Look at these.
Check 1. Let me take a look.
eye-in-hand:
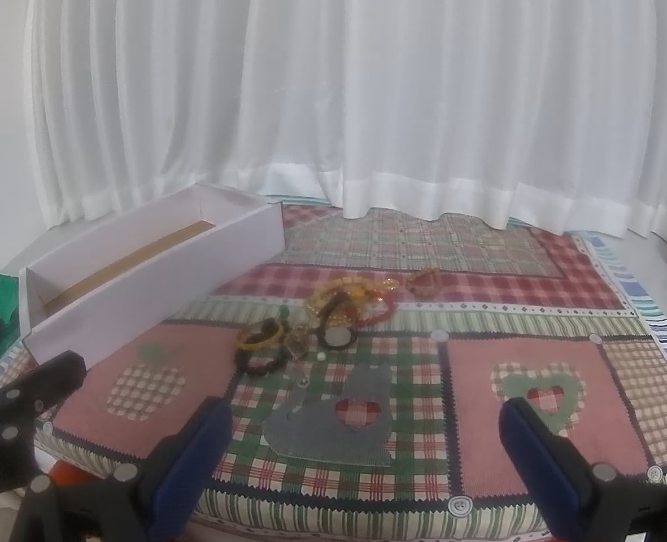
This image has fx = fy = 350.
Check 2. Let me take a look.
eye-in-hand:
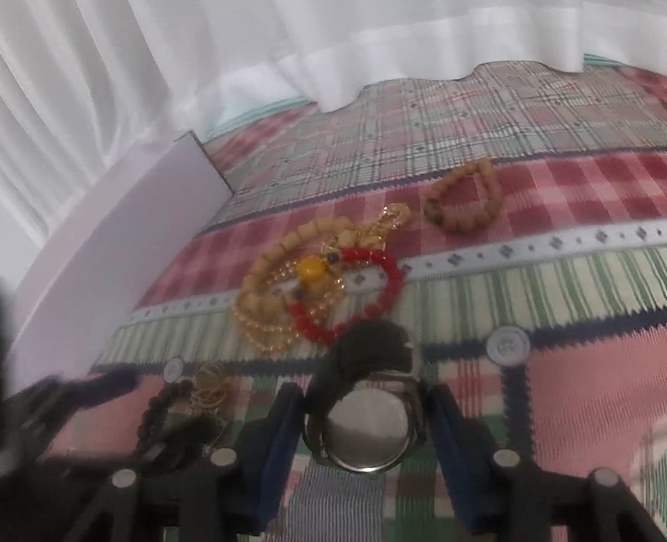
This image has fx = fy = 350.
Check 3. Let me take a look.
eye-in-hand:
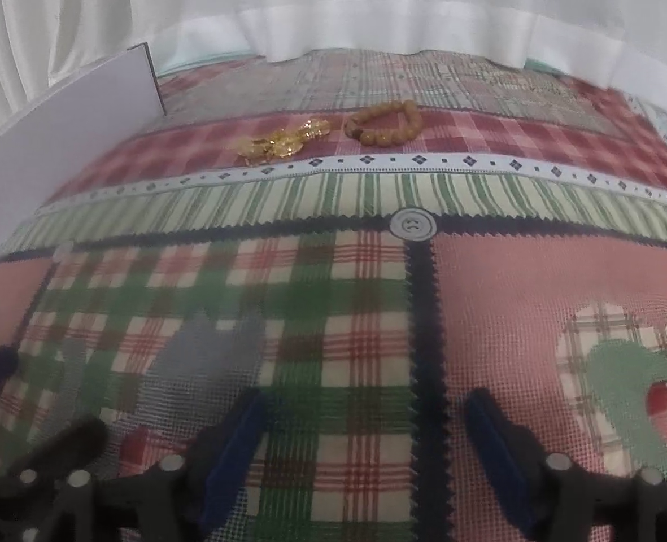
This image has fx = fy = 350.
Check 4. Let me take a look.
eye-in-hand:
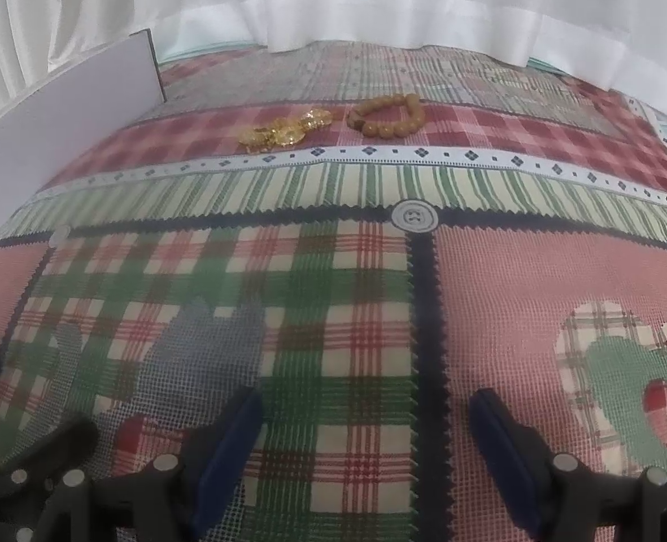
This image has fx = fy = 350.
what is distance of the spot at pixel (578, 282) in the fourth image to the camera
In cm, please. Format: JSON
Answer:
{"result_cm": 13.6}
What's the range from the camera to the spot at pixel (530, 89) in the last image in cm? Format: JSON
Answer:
{"result_cm": 32.0}
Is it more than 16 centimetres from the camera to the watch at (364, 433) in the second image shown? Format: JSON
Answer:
{"result": false}
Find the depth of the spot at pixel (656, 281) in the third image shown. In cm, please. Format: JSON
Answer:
{"result_cm": 12.9}
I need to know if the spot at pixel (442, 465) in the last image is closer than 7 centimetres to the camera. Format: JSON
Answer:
{"result": false}
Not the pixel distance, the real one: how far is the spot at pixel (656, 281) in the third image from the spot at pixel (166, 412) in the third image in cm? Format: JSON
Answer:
{"result_cm": 25.2}
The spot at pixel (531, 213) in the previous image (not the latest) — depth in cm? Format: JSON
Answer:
{"result_cm": 17.0}
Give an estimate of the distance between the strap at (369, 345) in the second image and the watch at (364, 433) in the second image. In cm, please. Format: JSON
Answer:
{"result_cm": 2.7}
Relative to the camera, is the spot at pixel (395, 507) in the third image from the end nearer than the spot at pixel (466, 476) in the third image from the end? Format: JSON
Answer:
{"result": false}
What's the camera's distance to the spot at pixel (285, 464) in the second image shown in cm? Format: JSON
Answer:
{"result_cm": 8.2}
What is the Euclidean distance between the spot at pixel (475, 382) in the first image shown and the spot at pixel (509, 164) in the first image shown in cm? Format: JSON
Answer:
{"result_cm": 49.9}
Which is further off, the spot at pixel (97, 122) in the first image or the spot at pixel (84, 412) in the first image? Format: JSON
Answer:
{"result": "spot at pixel (97, 122) in the first image"}
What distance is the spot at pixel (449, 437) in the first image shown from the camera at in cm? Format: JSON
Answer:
{"result_cm": 30.2}
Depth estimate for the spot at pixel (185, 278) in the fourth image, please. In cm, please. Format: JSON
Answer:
{"result_cm": 15.6}
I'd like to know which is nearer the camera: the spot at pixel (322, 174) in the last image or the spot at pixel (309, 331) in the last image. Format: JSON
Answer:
{"result": "spot at pixel (309, 331) in the last image"}
